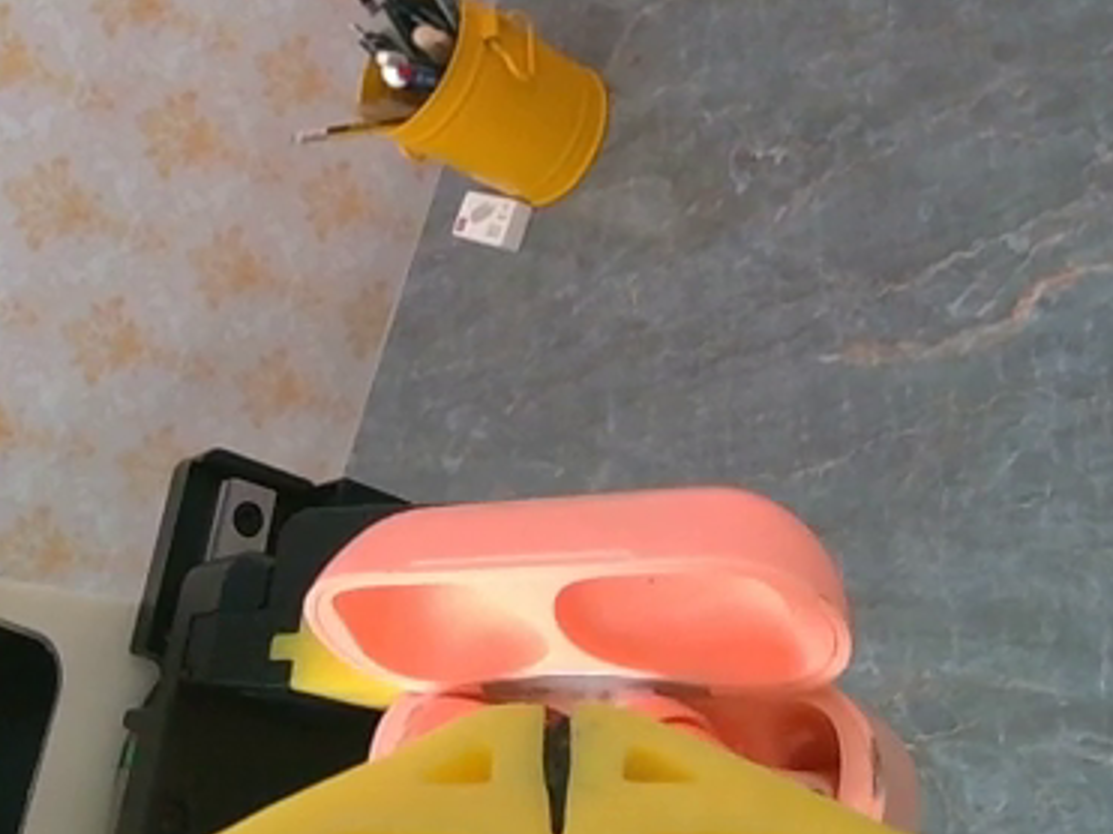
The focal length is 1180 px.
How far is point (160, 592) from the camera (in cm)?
18.6
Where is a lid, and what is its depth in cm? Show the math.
Position in the image: (679, 586)
Edges: (579, 496), (579, 676)
Apparent size = 676 - 496 = 180 px
Actual size ~ 1.9 cm
Distance = focal length * actual size / apparent size = 1180 * 1.9 / 180 = 12.5 cm
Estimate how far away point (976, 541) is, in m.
0.459
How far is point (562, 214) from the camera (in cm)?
70.6
